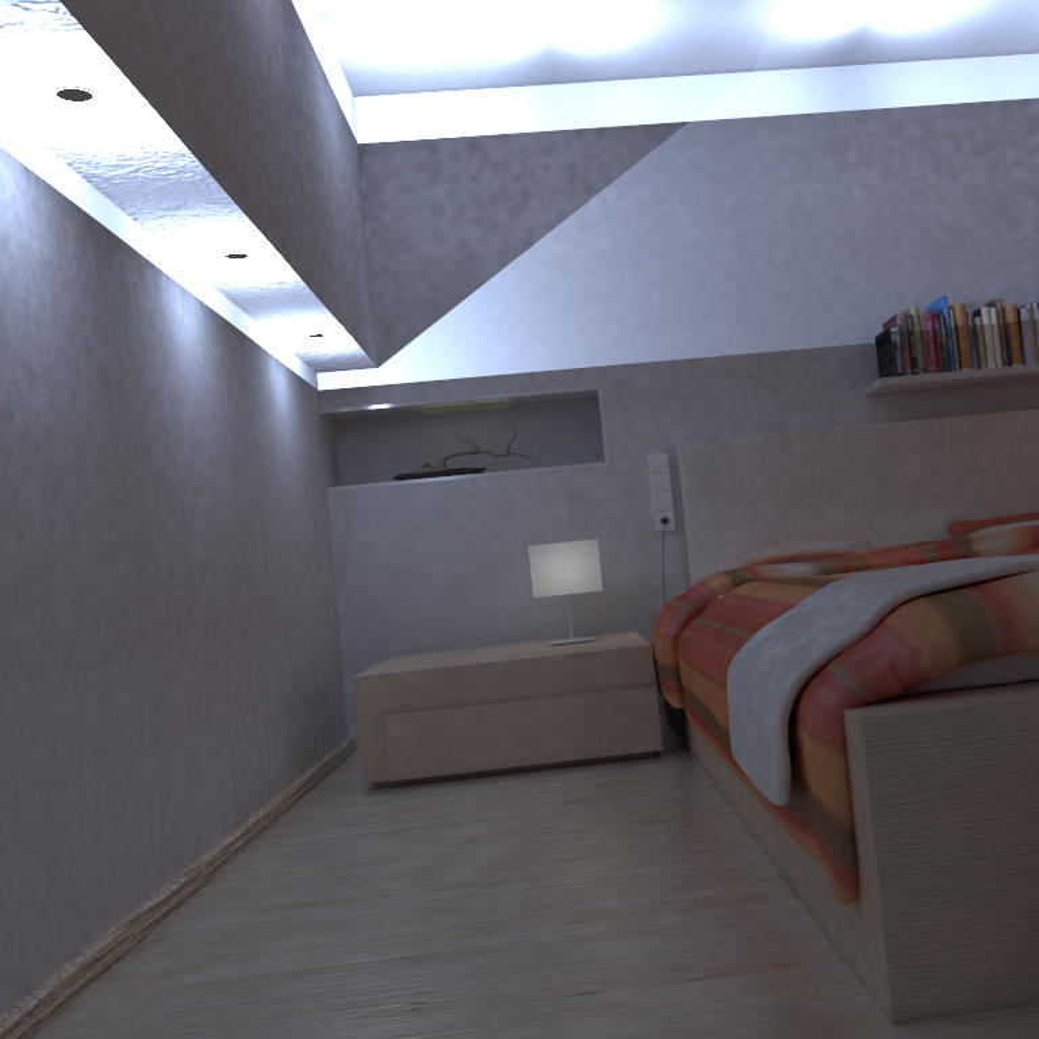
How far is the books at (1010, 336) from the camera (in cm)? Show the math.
Edge pixels: (1000, 299), (1000, 365)
Actual span ≈ 24.6 cm
Span in the image = 365 − 299 = 66 px
Focal length ≈ 1200 px
Depth = focal length × actual span / span in the image = 1200 × 24.6 / 66 = 447.3 cm
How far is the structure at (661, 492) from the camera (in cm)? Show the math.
Edge pixels: (658, 453), (665, 532)
Actual span ≈ 29.2 cm
Span in the image = √((665 − 658)² + (532 − 453)²) = 79 px
Depth = focal length × actual span / span in the image = 1200 × 29.2 / 79 = 443.5 cm
